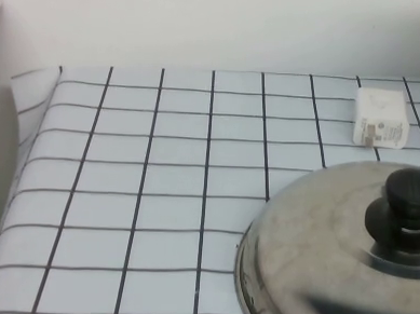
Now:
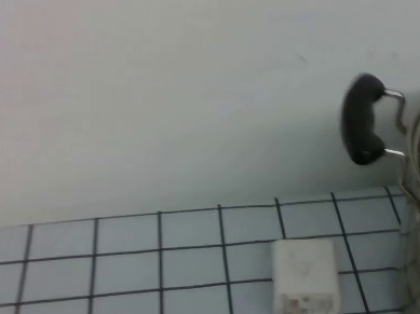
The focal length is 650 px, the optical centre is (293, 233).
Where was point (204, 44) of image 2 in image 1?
out of view
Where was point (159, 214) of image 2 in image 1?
[262, 73]
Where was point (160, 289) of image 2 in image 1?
[263, 117]
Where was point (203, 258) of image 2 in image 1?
[297, 103]
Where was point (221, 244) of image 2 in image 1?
[312, 97]
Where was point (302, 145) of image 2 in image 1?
[385, 28]
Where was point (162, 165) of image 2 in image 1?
[269, 33]
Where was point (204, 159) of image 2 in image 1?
[304, 31]
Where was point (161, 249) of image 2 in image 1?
[264, 94]
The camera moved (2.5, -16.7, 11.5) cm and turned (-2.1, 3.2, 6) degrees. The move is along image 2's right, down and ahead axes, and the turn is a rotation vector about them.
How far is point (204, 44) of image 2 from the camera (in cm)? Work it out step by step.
In image 1: out of view, so can't triangulate
Depth: about 47.8 cm
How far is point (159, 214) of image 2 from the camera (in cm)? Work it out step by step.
In image 1: (262, 73)
Lens distortion: small
With the camera's turn undone = (262, 73) rotated by (2.1, -3.2, -6) degrees = (207, 53)
Shift in y = 53 - 214 = -161 px
Pixels from centre = 53 - 233 = -180 px
Depth = (focal length * move down - pixels from centre * move ahead) / shift = (650 * (-16.7) - (-180) * 11.5) / (-161) = (-10855 - (-2070)) / (-161) = -8785 / (-161) = 54.6 cm
